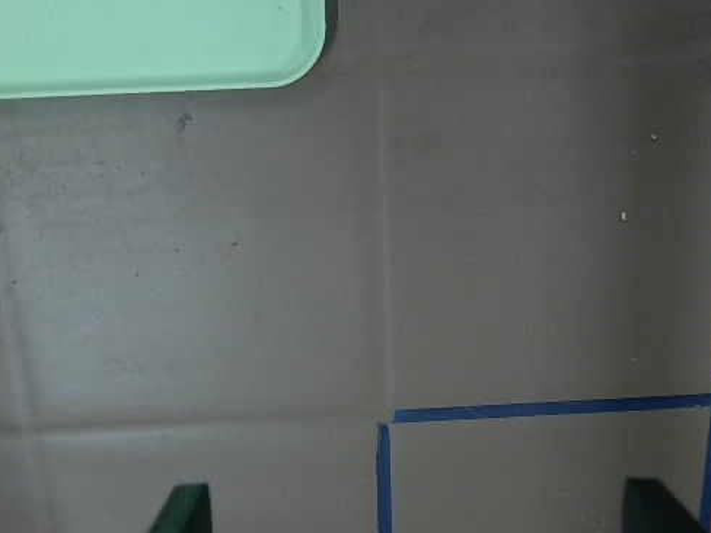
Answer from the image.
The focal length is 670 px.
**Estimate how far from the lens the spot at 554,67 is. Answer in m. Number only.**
0.408

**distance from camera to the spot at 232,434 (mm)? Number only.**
476

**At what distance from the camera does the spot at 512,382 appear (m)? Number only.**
0.468

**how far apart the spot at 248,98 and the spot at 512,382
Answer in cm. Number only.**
25.9

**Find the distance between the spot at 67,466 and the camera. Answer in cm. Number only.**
48.1

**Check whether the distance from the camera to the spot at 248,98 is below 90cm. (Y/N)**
Y

